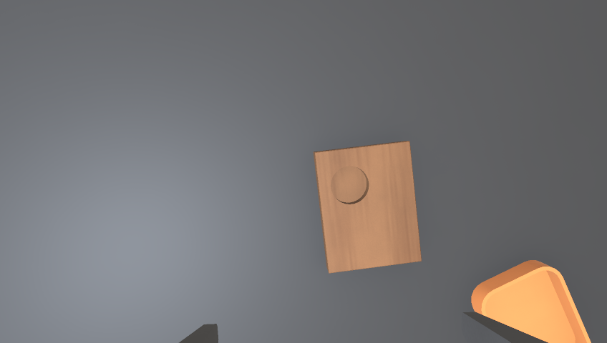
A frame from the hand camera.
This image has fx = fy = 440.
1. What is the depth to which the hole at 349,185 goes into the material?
Roughly 0.9 centimetres
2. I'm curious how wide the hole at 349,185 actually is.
Roughly 2.9 centimetres
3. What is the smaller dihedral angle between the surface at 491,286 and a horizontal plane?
Roughly 89 deg
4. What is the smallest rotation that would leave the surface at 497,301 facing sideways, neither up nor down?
Roughly 90 deg
